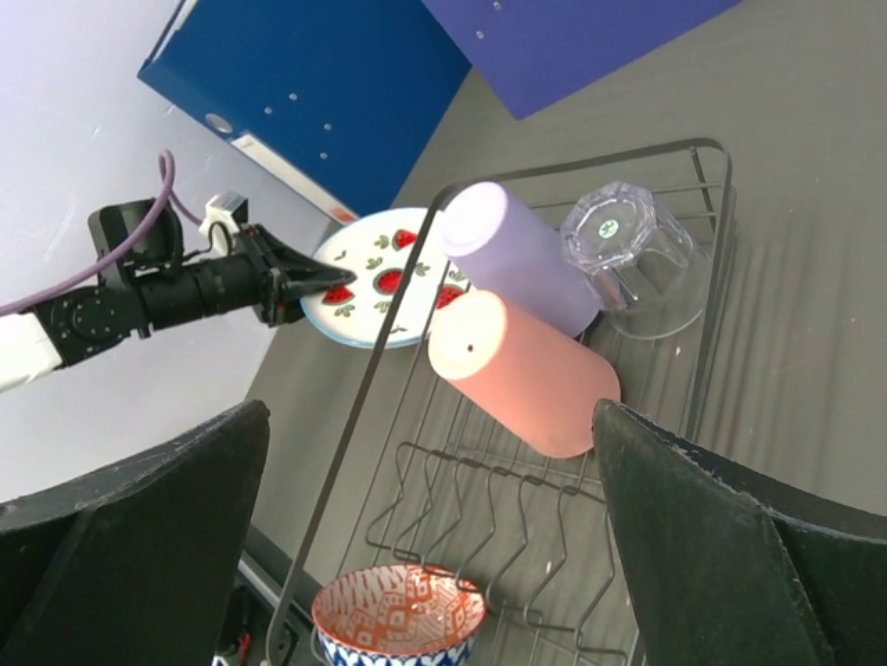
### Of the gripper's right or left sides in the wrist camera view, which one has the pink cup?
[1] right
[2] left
1

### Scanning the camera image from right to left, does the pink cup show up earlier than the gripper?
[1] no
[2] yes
2

